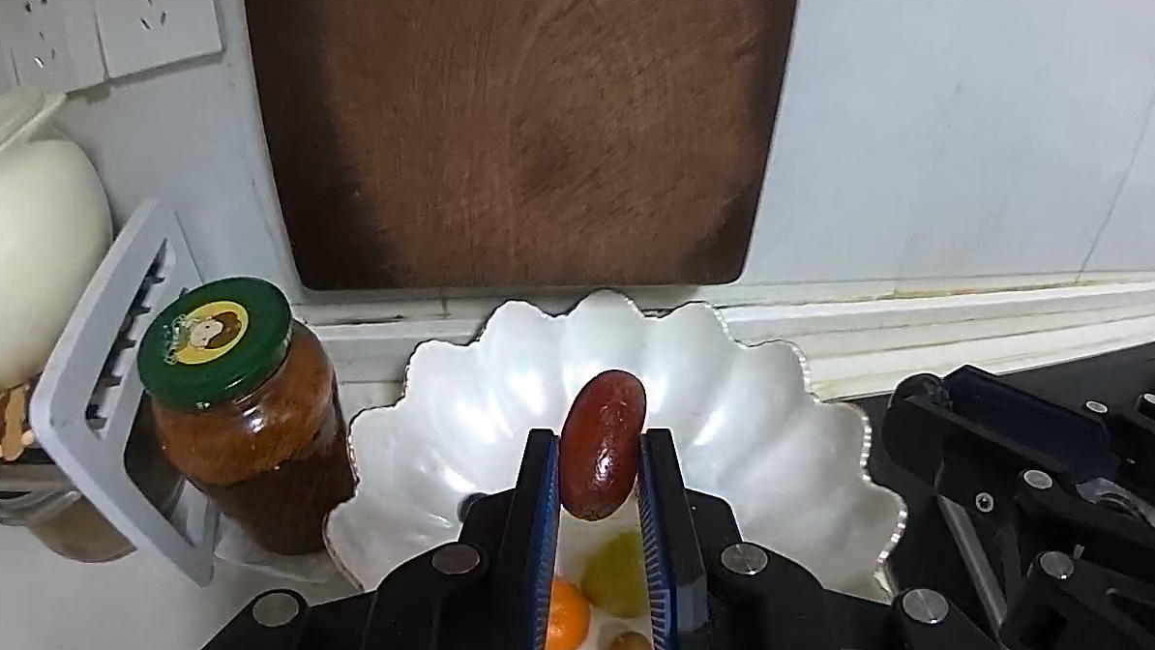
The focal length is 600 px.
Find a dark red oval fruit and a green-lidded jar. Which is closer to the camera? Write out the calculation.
Dark red oval fruit: at (596, 464), depth ≈ 11.3 cm
Green-lidded jar: at (236, 377), depth ≈ 21.5 cm
Compare the depths: 11.3 < 21.5
Answer: dark red oval fruit
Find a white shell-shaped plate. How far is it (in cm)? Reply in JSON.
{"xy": [757, 442], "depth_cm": 35.0}
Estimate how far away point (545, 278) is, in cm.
34.1
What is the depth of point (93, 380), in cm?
19.4
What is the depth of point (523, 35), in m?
0.25
